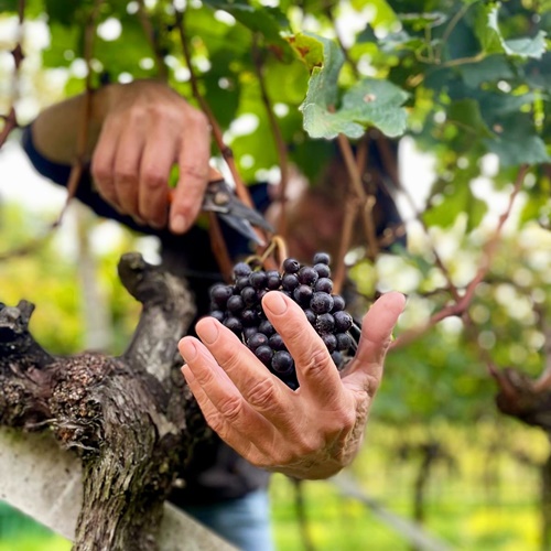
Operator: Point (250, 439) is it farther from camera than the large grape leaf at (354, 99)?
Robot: No
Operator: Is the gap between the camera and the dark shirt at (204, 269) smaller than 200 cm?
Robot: Yes
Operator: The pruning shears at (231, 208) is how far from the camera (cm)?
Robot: 86.3 cm
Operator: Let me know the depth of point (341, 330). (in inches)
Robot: 28.2 in
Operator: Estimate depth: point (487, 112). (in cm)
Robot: 90.6 cm
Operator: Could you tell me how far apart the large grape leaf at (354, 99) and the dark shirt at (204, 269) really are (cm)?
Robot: 40.8 cm
